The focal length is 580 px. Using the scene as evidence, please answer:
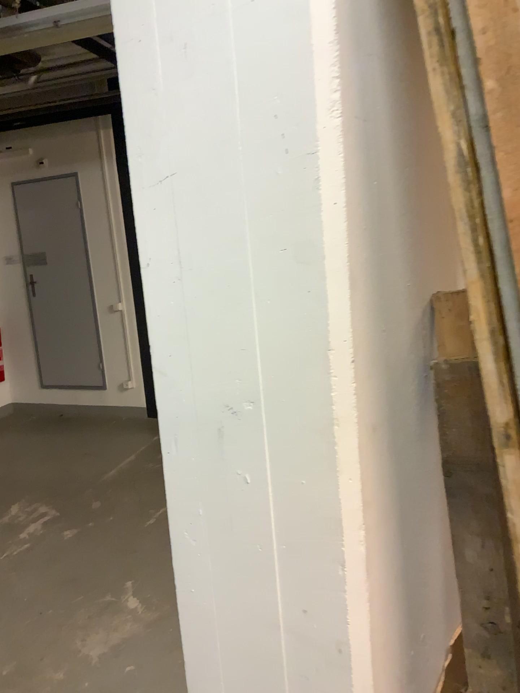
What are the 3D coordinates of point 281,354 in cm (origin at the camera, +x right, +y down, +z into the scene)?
(3, 2, 81)

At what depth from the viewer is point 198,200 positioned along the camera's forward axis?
2.80 feet

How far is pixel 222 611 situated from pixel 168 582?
198 cm

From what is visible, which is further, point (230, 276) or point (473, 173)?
point (230, 276)

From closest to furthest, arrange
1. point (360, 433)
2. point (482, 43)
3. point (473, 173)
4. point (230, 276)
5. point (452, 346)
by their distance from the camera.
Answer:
1. point (482, 43)
2. point (473, 173)
3. point (360, 433)
4. point (230, 276)
5. point (452, 346)

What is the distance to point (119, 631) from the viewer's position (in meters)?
2.46

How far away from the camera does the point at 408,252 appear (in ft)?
2.88

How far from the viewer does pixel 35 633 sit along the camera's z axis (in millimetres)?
2500

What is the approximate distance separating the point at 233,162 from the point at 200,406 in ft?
1.24

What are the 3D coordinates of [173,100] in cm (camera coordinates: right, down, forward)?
(-13, -35, 85)

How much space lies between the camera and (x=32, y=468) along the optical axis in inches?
178

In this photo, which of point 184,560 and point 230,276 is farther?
point 184,560

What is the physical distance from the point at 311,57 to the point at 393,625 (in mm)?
822

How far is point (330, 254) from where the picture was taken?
74 cm

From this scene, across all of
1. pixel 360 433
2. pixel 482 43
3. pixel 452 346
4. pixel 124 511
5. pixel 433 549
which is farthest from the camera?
pixel 124 511

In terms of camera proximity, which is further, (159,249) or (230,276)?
(159,249)

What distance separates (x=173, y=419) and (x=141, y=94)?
0.52m

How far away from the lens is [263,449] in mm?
859

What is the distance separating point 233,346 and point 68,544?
2858mm

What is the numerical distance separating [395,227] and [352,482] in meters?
0.37

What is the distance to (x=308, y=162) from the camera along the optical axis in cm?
72

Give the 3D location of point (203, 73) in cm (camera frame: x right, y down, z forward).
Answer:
(-8, -37, 81)

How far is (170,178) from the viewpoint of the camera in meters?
0.88
